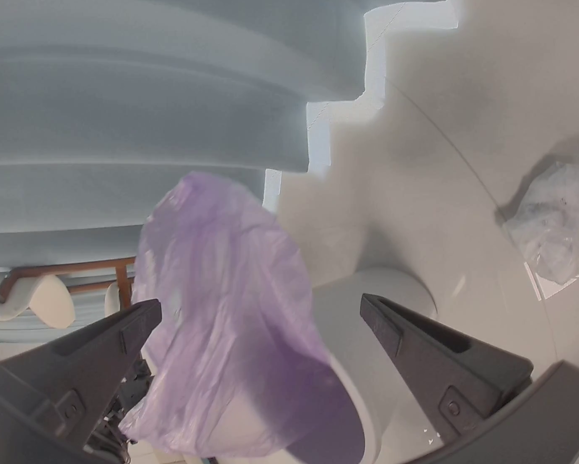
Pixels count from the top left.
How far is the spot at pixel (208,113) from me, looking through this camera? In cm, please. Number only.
27
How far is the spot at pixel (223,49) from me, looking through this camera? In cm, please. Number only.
17
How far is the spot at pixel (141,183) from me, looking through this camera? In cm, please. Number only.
35
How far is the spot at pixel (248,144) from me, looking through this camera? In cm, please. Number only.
32
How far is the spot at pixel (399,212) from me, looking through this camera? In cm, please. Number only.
33
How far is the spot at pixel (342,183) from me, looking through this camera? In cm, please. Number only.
40
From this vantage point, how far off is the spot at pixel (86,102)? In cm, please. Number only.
16
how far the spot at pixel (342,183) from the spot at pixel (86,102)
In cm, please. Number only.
42
